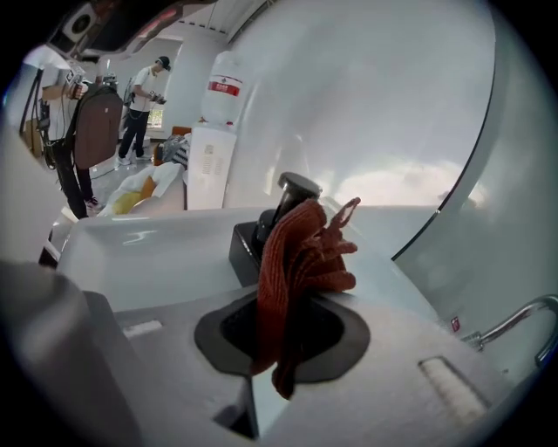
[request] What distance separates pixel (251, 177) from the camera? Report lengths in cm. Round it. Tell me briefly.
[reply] About 71 cm.
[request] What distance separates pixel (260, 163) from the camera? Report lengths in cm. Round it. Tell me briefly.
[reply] About 63 cm.
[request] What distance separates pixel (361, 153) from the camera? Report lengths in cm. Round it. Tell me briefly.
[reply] About 28 cm.
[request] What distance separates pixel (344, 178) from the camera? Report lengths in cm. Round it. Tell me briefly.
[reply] About 32 cm.
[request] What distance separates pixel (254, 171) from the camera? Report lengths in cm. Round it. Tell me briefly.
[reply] About 69 cm.
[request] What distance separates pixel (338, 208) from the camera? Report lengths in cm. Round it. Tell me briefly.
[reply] About 34 cm.
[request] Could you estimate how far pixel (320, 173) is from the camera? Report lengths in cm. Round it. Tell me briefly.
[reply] Its depth is about 38 cm.
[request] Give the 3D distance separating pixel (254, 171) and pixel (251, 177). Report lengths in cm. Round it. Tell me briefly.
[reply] About 4 cm, straight-line.
